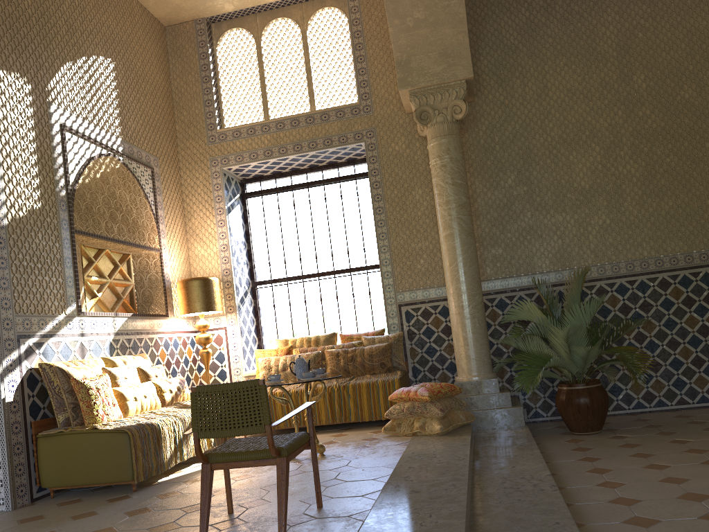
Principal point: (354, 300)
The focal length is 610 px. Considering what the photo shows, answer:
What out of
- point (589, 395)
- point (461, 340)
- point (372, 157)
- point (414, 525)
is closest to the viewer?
point (414, 525)

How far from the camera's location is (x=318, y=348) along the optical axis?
10.8 m

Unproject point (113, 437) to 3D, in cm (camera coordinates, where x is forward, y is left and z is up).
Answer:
(692, 272, -155)

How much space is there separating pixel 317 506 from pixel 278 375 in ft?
9.42

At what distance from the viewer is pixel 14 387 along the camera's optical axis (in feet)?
23.0

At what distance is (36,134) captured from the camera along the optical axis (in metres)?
7.96

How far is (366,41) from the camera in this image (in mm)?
11304

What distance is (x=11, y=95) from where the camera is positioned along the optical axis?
7.58 metres

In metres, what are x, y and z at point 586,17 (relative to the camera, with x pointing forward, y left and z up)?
(10.55, -3.99, 4.86)

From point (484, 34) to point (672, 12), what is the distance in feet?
10.1

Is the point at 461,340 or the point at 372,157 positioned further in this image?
the point at 372,157

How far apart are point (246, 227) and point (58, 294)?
5.14 meters

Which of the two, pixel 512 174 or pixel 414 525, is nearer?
pixel 414 525

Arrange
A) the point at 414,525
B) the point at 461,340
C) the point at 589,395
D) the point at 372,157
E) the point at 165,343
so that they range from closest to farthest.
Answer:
the point at 414,525, the point at 589,395, the point at 461,340, the point at 165,343, the point at 372,157

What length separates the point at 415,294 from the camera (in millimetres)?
10938

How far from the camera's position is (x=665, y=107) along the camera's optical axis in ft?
33.6

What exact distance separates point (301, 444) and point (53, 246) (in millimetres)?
4867

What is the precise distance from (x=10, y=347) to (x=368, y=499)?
454 centimetres

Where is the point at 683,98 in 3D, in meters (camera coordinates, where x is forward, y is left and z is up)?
(10.20, -5.46, 3.36)

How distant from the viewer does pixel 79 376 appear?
7443 millimetres

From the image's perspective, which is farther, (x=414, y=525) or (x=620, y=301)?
(x=620, y=301)

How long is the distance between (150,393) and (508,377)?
19.3 feet

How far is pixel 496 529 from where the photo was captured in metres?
4.79
